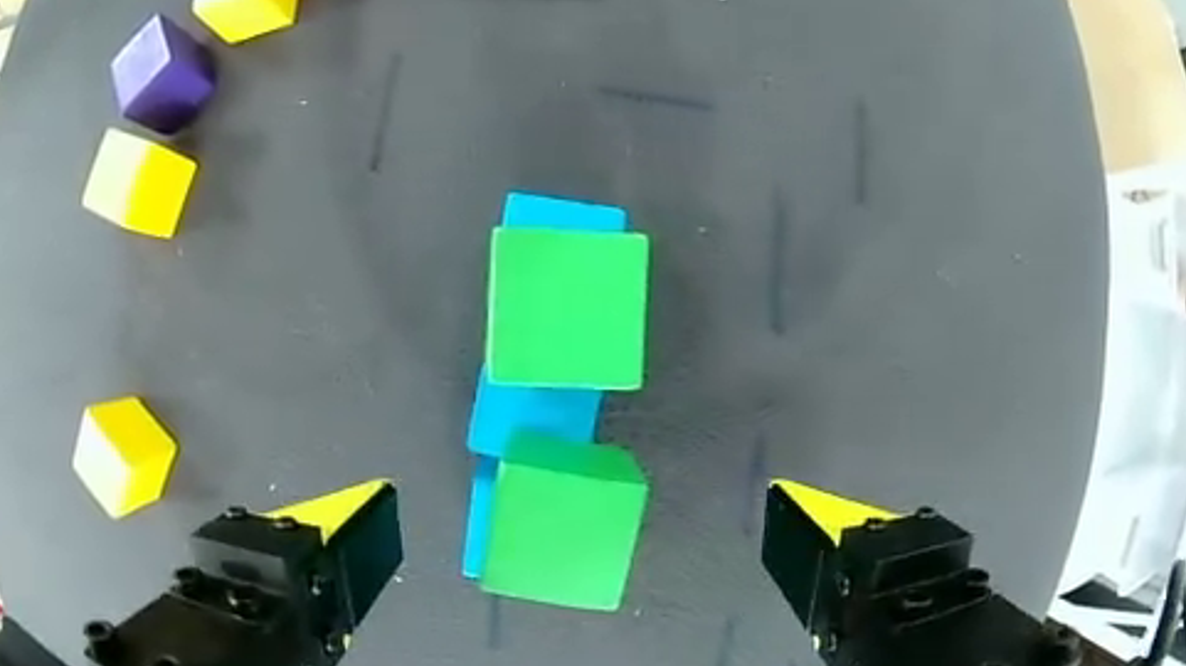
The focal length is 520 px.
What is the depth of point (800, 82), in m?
0.16
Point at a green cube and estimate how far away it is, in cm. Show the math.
Position in the image: (565, 329)
Endpoints: (488, 305), (643, 312)
Apparent size = sqrt((643 - 488)^2 + (312 - 305)^2) = 155 px
Physical size ≈ 2.9 cm
Distance = focal length * physical size / apparent size = 520 * 2.9 / 155 = 9.7 cm
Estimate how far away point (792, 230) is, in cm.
16.0
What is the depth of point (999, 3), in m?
0.17
